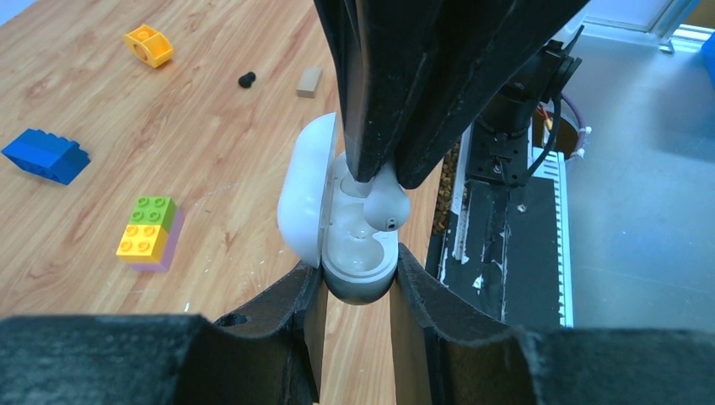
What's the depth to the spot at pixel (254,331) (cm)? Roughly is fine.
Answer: Its depth is about 6 centimetres.
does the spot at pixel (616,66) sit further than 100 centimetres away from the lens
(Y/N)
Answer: N
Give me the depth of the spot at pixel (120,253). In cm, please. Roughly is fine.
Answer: I'd say 33 centimetres.
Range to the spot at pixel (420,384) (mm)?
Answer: 72 millimetres from the camera.
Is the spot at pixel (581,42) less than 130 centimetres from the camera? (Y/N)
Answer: Y
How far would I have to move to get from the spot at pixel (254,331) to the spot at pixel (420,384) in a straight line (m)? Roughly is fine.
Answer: Just about 0.03 metres.
